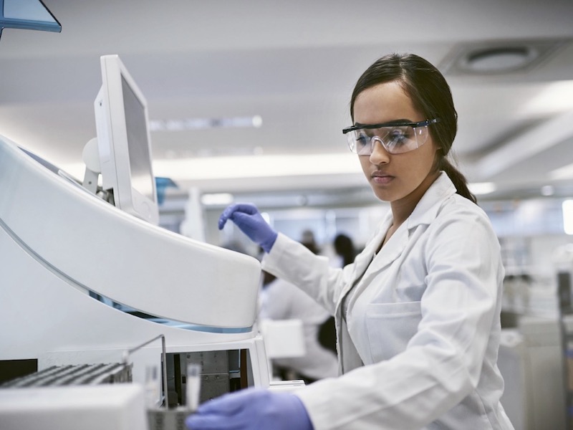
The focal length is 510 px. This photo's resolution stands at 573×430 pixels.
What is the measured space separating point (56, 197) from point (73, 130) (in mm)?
4175

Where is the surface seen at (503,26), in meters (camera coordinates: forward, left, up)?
(2.56, -1.10, 0.96)

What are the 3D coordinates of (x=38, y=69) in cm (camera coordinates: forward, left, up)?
(272, 133, 78)

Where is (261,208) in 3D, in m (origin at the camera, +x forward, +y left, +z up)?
(10.34, 0.51, 0.14)

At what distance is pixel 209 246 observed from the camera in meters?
0.89

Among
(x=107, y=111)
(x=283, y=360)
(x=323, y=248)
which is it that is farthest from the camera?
(x=323, y=248)

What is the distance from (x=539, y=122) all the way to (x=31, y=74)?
194 inches

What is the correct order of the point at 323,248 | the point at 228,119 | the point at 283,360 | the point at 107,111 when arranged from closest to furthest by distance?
1. the point at 107,111
2. the point at 283,360
3. the point at 228,119
4. the point at 323,248

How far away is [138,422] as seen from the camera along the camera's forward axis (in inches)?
22.3

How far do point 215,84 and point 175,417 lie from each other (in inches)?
104

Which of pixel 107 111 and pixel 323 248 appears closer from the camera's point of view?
pixel 107 111

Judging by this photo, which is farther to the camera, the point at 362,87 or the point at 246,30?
the point at 246,30

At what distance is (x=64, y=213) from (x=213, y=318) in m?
0.32

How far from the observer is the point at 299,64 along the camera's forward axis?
2.83 m

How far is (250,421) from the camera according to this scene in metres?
0.61

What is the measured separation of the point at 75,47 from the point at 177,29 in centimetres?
52

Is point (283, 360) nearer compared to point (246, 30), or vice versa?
point (246, 30)

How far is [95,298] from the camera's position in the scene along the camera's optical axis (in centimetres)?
95

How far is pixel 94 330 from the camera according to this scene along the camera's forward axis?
0.89m

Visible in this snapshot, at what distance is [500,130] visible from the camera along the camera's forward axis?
19.6 ft

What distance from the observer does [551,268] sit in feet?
32.7

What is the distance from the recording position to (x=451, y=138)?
1143 millimetres

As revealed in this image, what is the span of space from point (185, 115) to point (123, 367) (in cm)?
371
